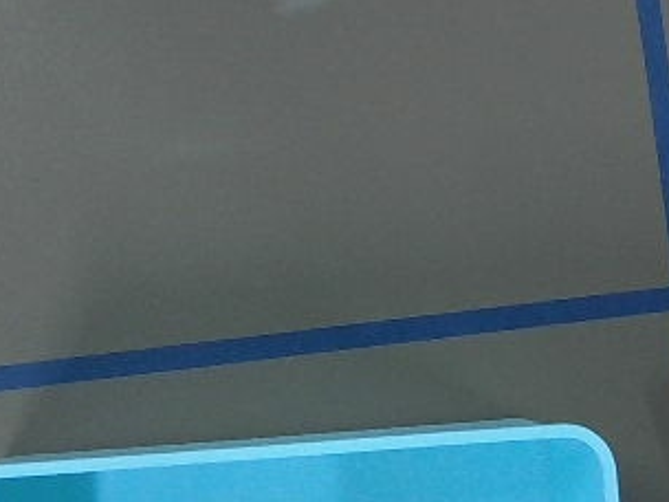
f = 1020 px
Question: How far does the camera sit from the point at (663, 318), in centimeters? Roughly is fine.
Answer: 41cm

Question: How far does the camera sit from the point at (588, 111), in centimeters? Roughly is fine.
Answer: 41cm

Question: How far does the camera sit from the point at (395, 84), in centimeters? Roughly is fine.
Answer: 42cm

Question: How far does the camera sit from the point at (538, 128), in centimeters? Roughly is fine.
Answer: 42cm

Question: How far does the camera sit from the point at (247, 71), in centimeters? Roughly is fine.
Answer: 43cm

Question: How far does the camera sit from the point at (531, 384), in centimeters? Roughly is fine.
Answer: 41cm

